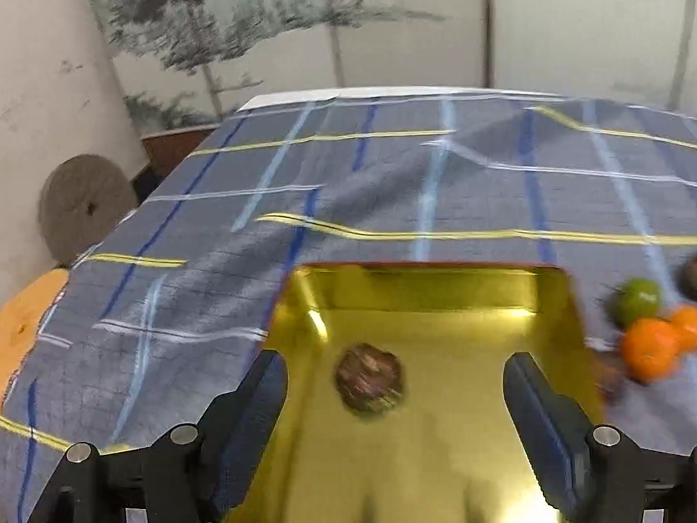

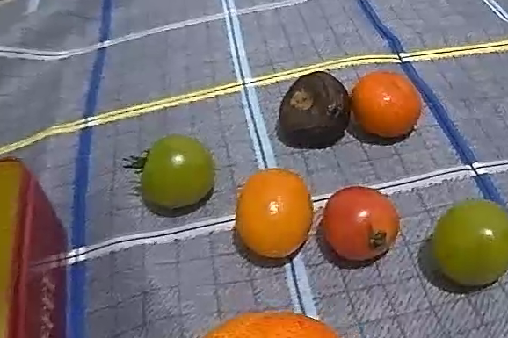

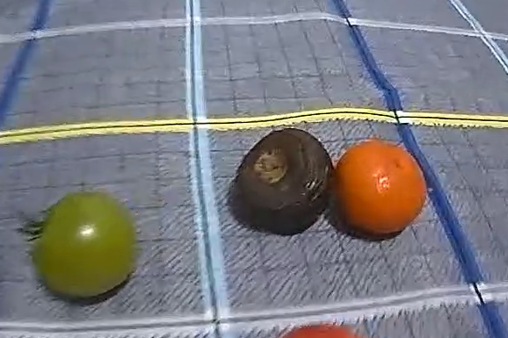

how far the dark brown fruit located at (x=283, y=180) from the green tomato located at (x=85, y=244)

As the crow flies, the dark brown fruit located at (x=283, y=180) to the green tomato located at (x=85, y=244) is 7.8 cm.

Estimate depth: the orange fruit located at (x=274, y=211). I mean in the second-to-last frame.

The estimated depth of the orange fruit located at (x=274, y=211) from the camera is 22.3 cm.

